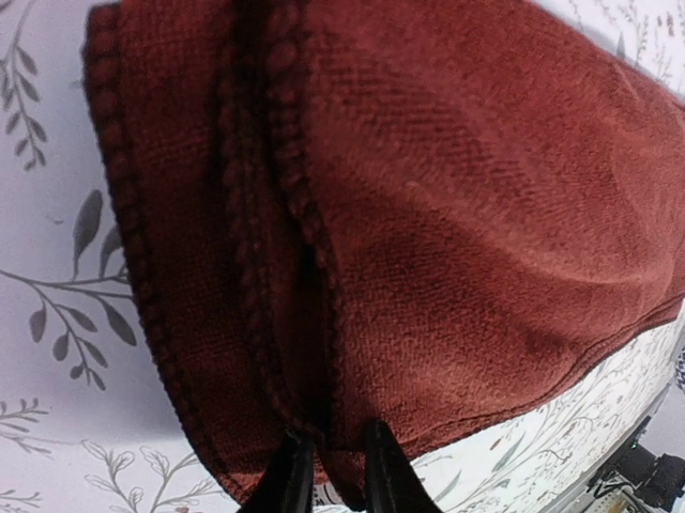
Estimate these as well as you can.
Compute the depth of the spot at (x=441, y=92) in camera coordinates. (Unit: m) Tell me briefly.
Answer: In camera coordinates, the spot at (x=441, y=92) has a depth of 0.069 metres.
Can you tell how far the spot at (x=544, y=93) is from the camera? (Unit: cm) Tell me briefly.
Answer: The spot at (x=544, y=93) appears at a camera distance of 8.3 centimetres.
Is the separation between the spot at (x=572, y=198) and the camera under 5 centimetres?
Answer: nope
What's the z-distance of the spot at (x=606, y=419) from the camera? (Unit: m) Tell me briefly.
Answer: From the lens, the spot at (x=606, y=419) is about 0.273 metres away.
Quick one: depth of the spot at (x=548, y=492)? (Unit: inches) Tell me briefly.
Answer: The distance from the camera to the spot at (x=548, y=492) is 11.1 inches.
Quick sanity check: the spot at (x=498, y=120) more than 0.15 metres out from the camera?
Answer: nope
